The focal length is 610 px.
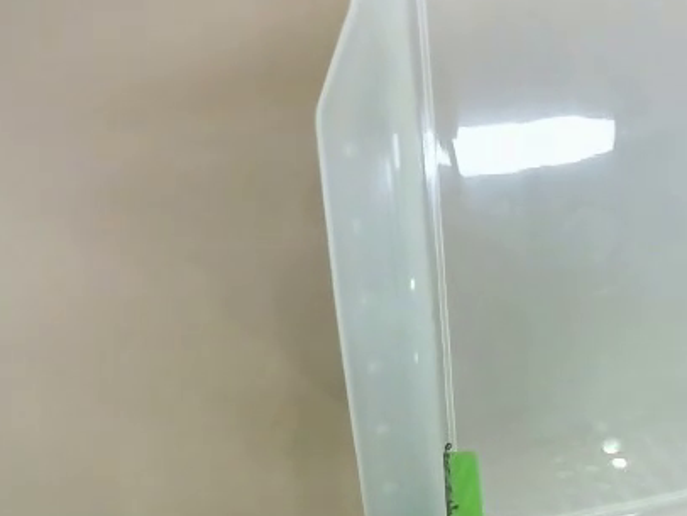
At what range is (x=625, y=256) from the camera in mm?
163

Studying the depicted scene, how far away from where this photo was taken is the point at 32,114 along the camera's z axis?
7.25 inches

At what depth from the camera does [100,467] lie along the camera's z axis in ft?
0.702

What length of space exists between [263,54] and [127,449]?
14.5 centimetres

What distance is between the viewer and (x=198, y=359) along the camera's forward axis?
19.7 centimetres

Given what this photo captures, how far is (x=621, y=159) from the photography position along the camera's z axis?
0.517ft

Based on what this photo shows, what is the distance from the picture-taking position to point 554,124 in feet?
0.516

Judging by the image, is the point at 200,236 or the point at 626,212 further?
the point at 200,236

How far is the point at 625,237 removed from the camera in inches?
6.39

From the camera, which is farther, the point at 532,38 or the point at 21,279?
the point at 21,279

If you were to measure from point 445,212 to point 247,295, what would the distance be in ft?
0.220

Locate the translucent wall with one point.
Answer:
(383,313)

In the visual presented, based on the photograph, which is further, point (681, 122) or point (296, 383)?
point (296, 383)

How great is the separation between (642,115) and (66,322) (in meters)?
0.196

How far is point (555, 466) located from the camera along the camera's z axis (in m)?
0.180

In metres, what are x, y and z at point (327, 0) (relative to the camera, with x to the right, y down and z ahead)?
(-0.006, -0.074, 0.166)

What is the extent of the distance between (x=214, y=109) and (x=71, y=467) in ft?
0.483

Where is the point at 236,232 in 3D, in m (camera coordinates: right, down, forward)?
(-0.033, -0.008, 0.186)
